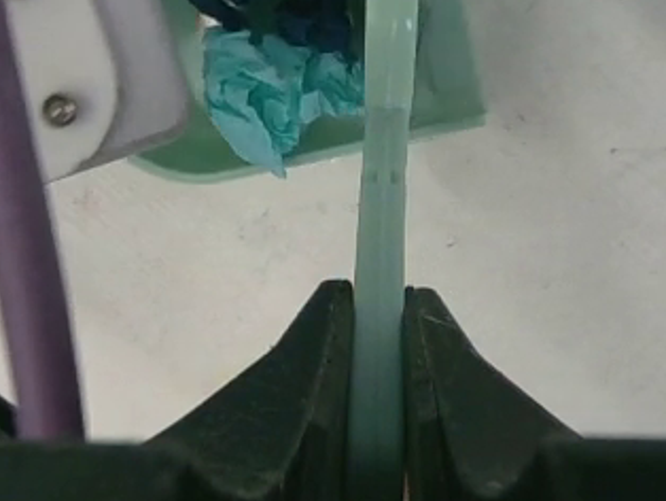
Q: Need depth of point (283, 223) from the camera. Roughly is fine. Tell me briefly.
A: About 0.33 m.
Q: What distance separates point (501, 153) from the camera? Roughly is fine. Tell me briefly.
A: Looks like 0.29 m.
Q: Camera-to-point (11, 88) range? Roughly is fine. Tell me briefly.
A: Looks like 0.09 m.
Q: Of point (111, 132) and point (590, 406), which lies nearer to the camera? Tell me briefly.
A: That's point (111, 132).
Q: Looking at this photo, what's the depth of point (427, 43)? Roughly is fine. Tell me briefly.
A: About 0.27 m from the camera.
